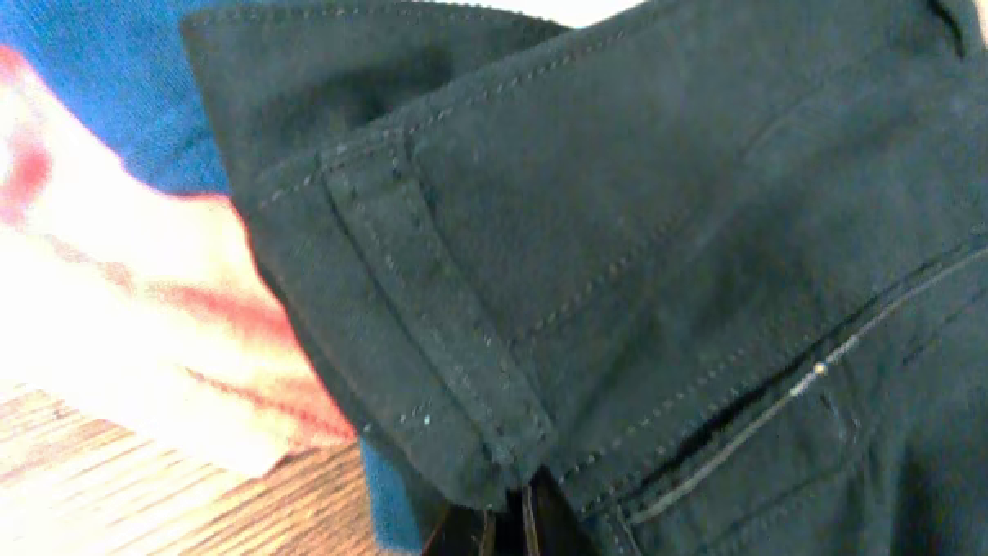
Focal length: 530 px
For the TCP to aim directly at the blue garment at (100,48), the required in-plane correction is 8.8 cm to the left and 7.2 cm up.
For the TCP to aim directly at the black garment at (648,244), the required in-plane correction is 3.7 cm to the right and 2.1 cm up.
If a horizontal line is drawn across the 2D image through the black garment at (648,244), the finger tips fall below it.
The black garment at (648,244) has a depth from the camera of 15.1 cm.
